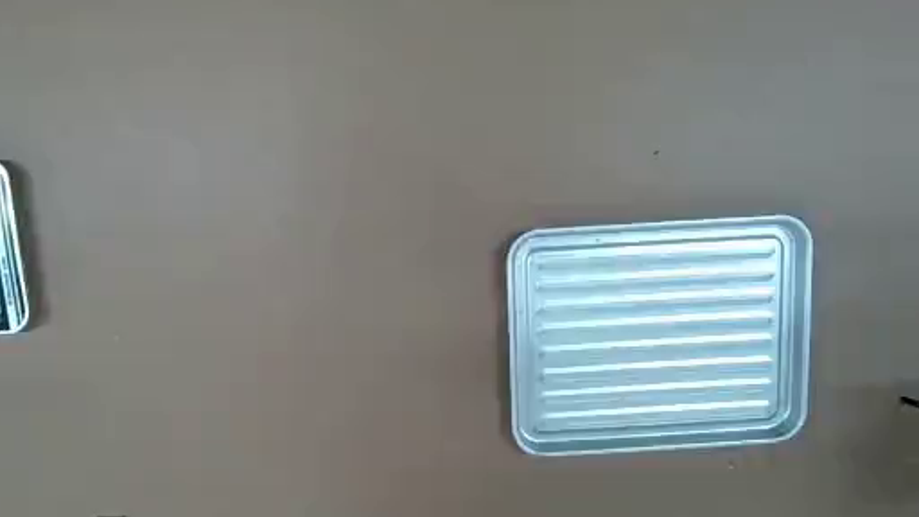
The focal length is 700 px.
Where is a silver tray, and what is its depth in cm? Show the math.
Position in the image: (657, 336)
Endpoints: (511, 344), (808, 327)
Span in pixels = sqrt((808 - 511)^2 + (344 - 327)^2) = 297 px
Real span ≈ 25.6 cm
Distance = focal length * real span / span in pixels = 700 * 25.6 / 297 = 60.3 cm
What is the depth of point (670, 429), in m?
0.613
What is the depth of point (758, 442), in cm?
60.6
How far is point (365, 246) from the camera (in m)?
0.595
